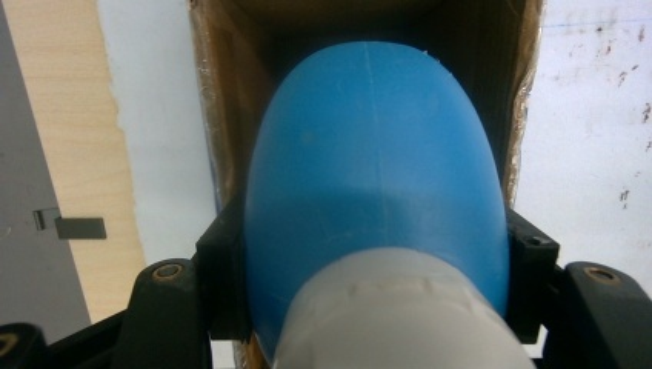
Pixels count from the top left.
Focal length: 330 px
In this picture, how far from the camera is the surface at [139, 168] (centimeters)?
The depth is 28.1 centimeters.
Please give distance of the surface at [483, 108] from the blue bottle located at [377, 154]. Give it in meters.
0.071 meters or so.
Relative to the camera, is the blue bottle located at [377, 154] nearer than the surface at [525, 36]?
yes
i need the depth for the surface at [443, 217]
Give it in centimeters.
6.8 centimeters or so.
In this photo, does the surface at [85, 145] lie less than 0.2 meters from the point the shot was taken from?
no
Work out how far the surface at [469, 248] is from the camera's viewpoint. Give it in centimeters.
Somewhere near 6.9 centimeters.
